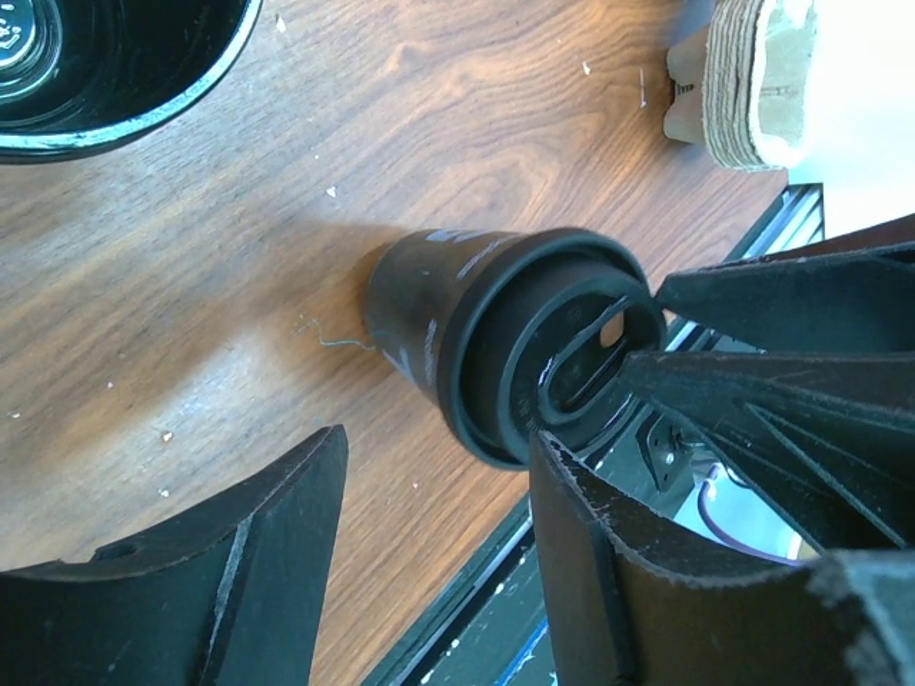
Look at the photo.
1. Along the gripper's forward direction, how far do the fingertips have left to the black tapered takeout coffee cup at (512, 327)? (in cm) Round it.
4 cm along the approach axis.
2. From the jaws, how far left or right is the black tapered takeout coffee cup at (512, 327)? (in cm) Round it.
Something like 2 cm to the right.
